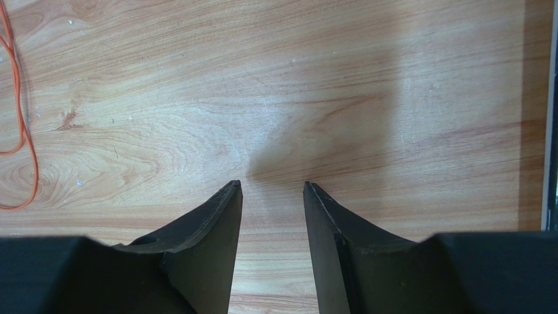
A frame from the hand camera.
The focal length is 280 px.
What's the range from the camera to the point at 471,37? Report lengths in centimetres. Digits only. 11.1
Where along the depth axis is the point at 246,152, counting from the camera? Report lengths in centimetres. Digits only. 15.6
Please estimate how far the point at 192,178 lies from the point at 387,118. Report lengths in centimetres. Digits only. 11.5
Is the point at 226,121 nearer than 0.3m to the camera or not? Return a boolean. true
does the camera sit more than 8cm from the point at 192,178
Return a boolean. true
